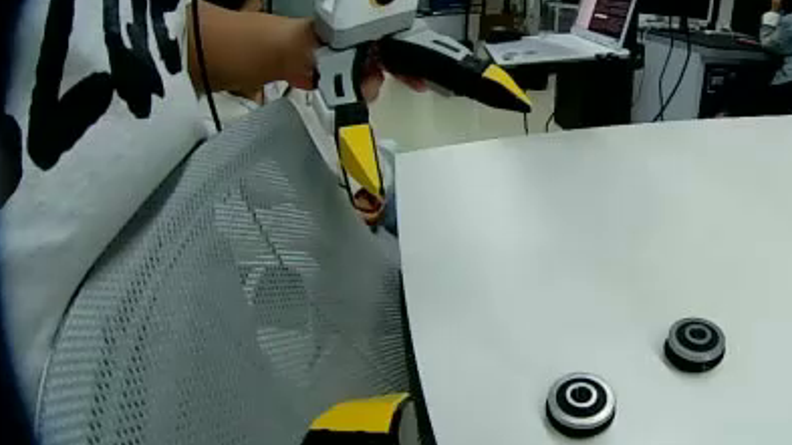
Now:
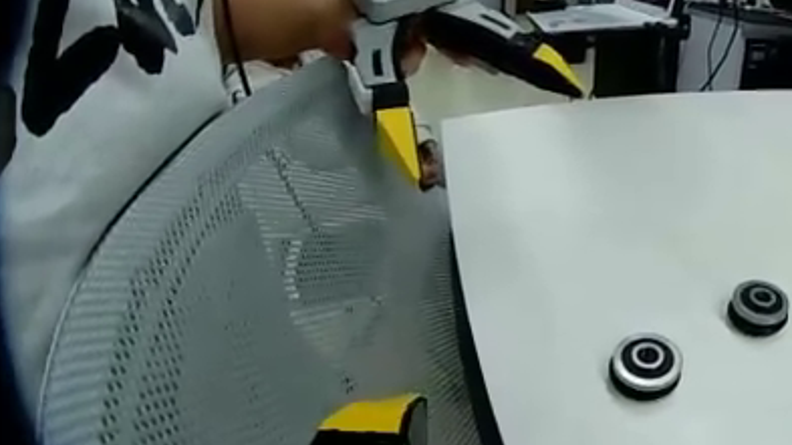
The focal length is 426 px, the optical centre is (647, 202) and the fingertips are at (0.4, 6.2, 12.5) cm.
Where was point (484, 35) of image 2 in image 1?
[437, 58]
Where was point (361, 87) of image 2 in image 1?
[325, 108]
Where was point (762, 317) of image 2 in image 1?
[698, 354]
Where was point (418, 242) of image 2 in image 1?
[372, 274]
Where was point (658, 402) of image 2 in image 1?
[594, 438]
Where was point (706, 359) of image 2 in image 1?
[641, 396]
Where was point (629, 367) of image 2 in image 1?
[564, 406]
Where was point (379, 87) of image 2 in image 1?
[341, 107]
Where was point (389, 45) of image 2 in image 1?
[350, 69]
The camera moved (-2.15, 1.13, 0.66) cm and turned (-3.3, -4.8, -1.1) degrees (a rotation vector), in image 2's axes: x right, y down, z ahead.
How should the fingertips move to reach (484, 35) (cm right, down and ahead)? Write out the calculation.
In image 1: (437, 58)
Lens distortion: too large to triangulate
Estimated depth ≈ 26.7 cm
Right of the camera ≈ -11.4 cm
Down from the camera ≈ -11.8 cm
From the fingertips = (right, down, depth) - fingertips = (-11.4, -11.8, 26.7) - (0.4, 6.2, 12.5) = (-11.8, -18.0, 14.2) cm
Between the fingers? no
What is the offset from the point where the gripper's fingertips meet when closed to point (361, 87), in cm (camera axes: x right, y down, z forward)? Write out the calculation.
In image 1: (325, 108)
Lens distortion: too large to triangulate
Estimated depth ≈ 22.1 cm
Right of the camera ≈ -18.3 cm
Down from the camera ≈ -7.4 cm
From the fingertips = (right, down, depth) - fingertips = (-18.3, -7.4, 22.1) - (0.4, 6.2, 12.5) = (-18.7, -13.6, 9.6) cm
Between the fingers? no
